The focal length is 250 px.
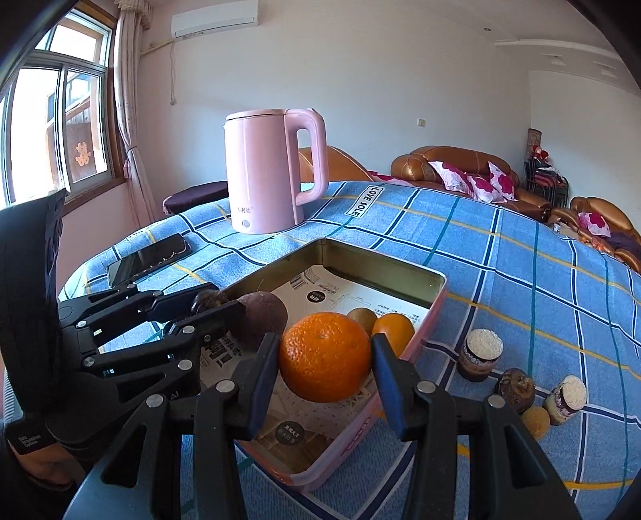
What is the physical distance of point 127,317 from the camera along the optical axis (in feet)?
0.402

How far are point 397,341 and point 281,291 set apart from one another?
0.136m

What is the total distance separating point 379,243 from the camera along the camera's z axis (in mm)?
352

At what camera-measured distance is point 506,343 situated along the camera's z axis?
181mm

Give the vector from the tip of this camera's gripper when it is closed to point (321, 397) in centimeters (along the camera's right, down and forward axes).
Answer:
(-0.2, 1.7, -3.1)

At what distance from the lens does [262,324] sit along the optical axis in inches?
7.04

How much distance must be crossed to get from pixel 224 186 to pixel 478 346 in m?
1.961

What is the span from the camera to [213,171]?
196.8cm

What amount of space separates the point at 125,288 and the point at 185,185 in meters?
2.307

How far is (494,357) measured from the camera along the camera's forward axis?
142mm

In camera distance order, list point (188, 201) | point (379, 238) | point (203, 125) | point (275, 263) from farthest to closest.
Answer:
point (203, 125) > point (188, 201) > point (379, 238) > point (275, 263)

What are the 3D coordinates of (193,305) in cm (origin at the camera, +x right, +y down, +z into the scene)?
(-9.0, 2.1, 15.3)

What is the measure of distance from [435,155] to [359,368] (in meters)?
2.725

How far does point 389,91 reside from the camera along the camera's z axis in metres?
1.954

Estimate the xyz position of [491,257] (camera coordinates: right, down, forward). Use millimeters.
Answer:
(234, -25, 286)

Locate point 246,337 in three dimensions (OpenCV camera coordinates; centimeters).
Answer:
(-5.9, 4.7, 17.8)

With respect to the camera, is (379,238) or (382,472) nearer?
(382,472)

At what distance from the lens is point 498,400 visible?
6.0 centimetres

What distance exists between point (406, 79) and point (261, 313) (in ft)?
9.516

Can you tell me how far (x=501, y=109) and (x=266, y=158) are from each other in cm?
393.0

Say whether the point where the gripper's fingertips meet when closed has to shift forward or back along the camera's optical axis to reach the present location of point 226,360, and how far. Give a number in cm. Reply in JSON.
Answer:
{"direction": "forward", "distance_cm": 5.7}

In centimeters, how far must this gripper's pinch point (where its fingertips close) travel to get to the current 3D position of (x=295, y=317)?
10.6

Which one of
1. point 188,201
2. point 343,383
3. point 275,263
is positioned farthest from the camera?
point 188,201

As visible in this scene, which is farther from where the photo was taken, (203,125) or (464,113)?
(464,113)

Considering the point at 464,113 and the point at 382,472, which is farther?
the point at 464,113

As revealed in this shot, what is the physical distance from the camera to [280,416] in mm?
147

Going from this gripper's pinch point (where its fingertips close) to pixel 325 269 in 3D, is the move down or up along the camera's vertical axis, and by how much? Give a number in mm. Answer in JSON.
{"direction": "up", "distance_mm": 43}
